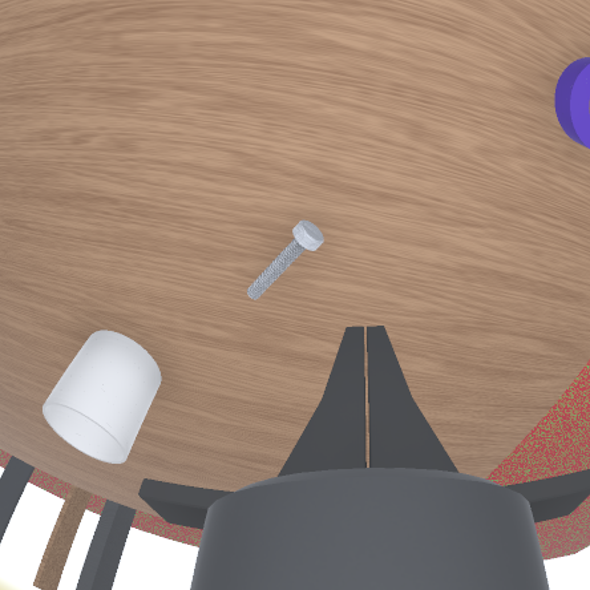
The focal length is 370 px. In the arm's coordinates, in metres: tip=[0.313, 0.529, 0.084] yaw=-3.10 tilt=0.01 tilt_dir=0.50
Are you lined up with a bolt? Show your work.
Bolt: pixel (303, 239)
Spot straight below the gripper: (363, 224)
Gap right in the picture ≈ -0.035 m
Gap up in the picture ≈ 0.000 m
Picture right, in the arm's axes = (cos(yaw), sin(yaw)) = (cos(-3.10), sin(-3.10)) = (-0.999, -0.042)
Picture up, in the arm's axes = (-sin(yaw), cos(yaw)) = (0.042, -0.999)
Move = gap right · picture right + gap up · picture up = -0.035 · (-0.999, -0.042) + 0.000 · (0.042, -0.999) = (0.035, 0.001) m
New position = tip + move = (0.313, 0.529) + (0.035, 0.001) = (0.348, 0.530) m
Distance to move = √(0.035² + 0.001²) = 0.035 m
Lined up (within 0.02 m)? 0.035 ≥ 0.02, so no
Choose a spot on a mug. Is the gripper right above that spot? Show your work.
Mug: pixel (105, 396)
Spot straight below the gripper: (363, 224)
Gap right in the picture ≈ -0.205 m
Gap up in the picture ≈ -0.102 m
Picture right, in the arm's axes = (cos(yaw), sin(yaw)) = (cos(-3.10), sin(-3.10)) = (-0.999, -0.042)
Picture up, in the arm's axes = (-sin(yaw), cos(yaw)) = (0.042, -0.999)
Move = gap right · picture right + gap up · picture up = -0.205 · (-0.999, -0.042) + (-0.102) · (0.042, -0.999) = (0.201, 0.111) m
New position = tip + move = (0.313, 0.529) + (0.201, 0.111) = (0.514, 0.640) m
Distance to move = √(0.201² + 0.111²) = 0.230 m
Lined up (within 0.02 m)? 0.230 ≥ 0.02, so no
